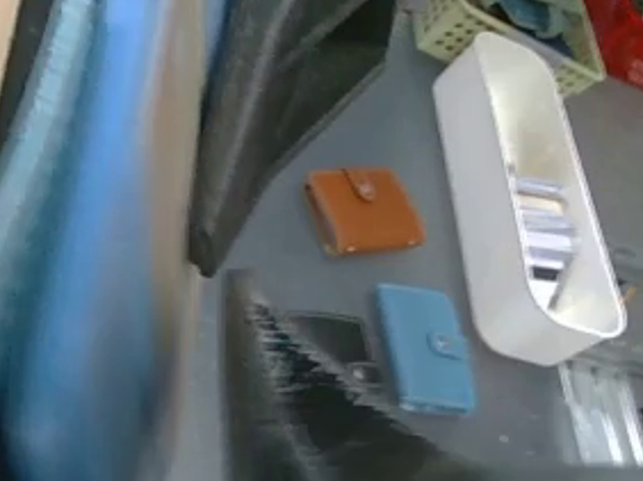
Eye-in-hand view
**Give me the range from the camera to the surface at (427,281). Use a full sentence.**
The distance from the camera to the surface at (427,281) comes out to 32.4 in.

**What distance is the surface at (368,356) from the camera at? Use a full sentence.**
Seen from the camera, the surface at (368,356) lies at a depth of 28.3 in.

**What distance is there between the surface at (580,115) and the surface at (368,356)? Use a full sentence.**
Between the surface at (580,115) and the surface at (368,356), the distance is 87.7 in.

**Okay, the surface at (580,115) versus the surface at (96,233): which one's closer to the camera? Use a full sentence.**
Between the surface at (580,115) and the surface at (96,233), the lens is nearest to the surface at (96,233).

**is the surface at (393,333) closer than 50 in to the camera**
Yes.

